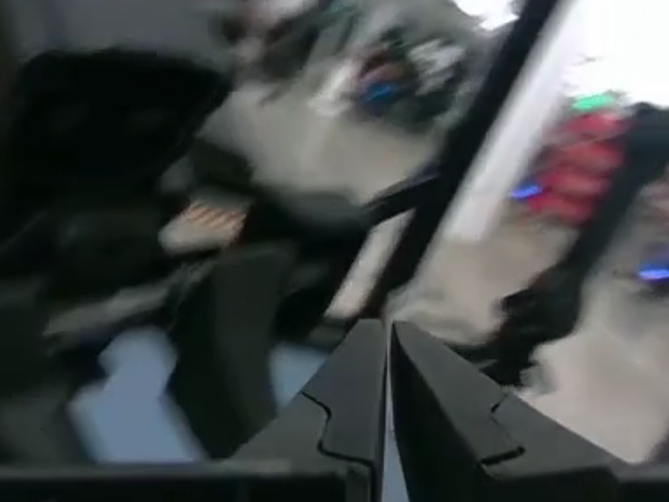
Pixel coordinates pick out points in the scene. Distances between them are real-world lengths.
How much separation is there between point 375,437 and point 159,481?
0.033 meters

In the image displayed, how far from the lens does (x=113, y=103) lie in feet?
0.438

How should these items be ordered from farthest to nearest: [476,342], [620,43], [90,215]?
[620,43]
[476,342]
[90,215]

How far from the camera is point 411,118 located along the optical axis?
4.458 metres

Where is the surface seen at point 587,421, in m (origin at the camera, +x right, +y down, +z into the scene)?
(1.228, 0.830, 2.764)

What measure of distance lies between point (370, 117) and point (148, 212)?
4450 mm

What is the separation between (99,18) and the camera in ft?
0.393

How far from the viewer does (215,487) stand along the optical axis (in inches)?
1.36

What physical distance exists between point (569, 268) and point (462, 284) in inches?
115.00

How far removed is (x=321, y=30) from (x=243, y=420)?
4420 mm

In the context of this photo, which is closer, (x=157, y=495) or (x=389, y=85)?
(x=157, y=495)

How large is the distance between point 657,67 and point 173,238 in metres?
4.585

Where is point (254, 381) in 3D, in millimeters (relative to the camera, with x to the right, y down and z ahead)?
(-20, 33, 143)

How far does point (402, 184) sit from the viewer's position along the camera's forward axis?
0.611 m

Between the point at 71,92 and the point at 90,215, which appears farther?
the point at 90,215

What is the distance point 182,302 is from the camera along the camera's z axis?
16.1 centimetres

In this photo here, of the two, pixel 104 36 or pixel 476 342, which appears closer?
pixel 104 36

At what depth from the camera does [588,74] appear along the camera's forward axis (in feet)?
13.245

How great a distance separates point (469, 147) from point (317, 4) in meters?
3.959

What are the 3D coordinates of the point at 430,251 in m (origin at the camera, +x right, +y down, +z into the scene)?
(0.107, 0.000, 0.639)

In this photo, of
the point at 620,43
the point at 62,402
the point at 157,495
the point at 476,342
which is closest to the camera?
the point at 157,495

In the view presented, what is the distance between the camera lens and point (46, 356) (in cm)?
12.1

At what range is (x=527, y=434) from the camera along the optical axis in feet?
0.209
